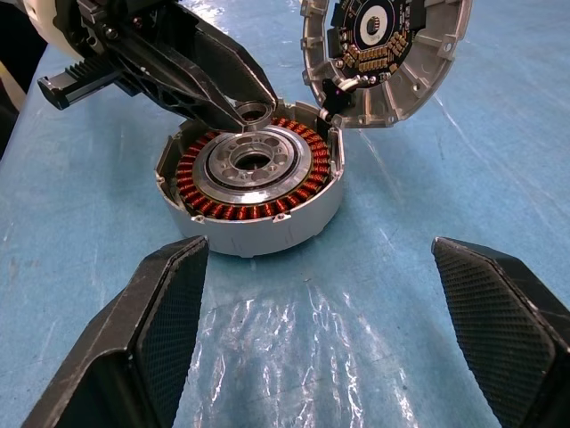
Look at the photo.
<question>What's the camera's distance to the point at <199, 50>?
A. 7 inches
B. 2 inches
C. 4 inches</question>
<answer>A. 7 inches</answer>
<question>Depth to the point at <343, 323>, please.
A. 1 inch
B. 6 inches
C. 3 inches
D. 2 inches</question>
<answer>B. 6 inches</answer>
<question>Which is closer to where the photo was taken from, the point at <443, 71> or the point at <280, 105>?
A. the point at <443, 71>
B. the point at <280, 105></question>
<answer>A. the point at <443, 71></answer>
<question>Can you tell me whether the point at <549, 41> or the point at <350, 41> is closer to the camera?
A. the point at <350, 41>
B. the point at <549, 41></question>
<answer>A. the point at <350, 41></answer>
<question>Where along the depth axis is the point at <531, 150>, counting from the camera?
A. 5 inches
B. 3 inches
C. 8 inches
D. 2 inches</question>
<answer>C. 8 inches</answer>
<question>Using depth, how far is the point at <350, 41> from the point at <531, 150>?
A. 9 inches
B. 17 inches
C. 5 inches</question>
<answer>C. 5 inches</answer>
